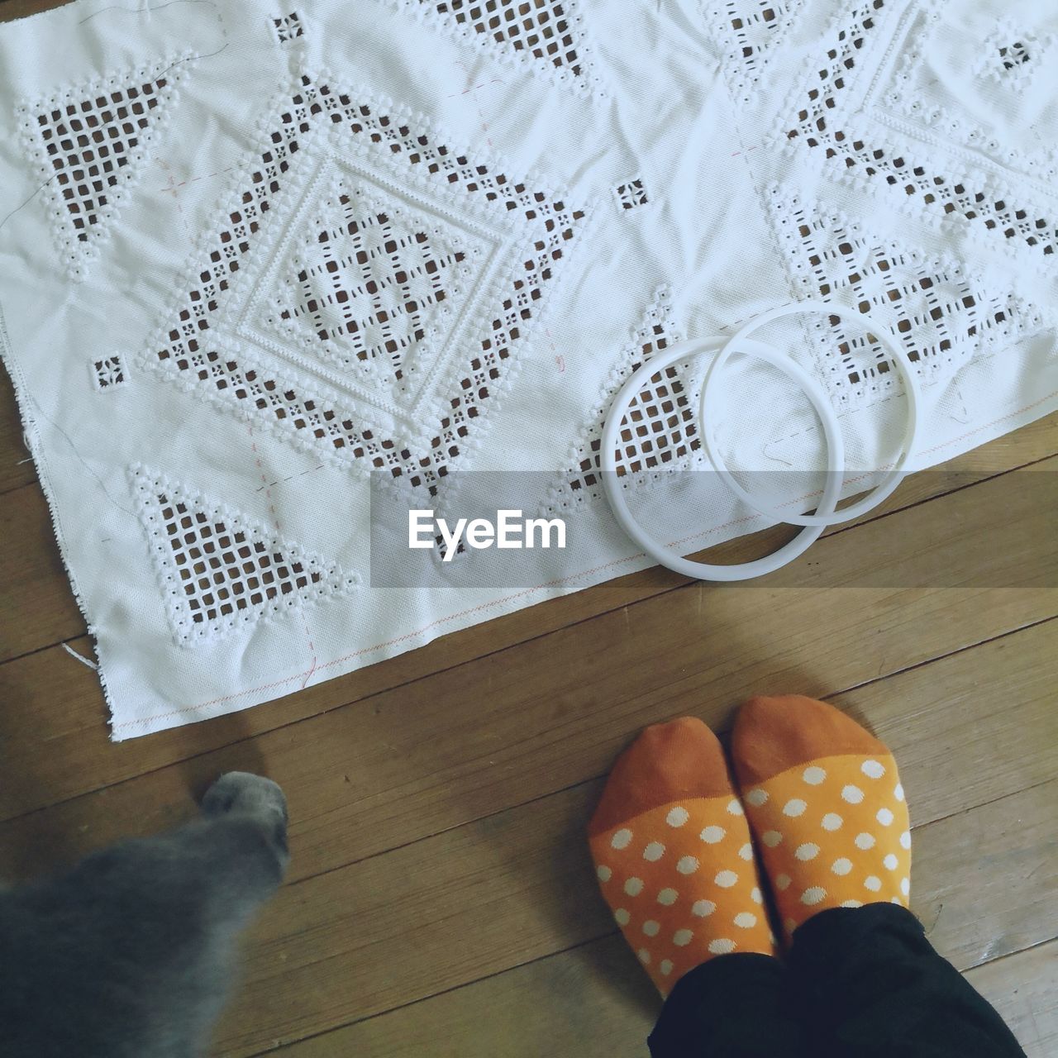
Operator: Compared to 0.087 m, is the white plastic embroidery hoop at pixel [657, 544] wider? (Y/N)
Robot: Y
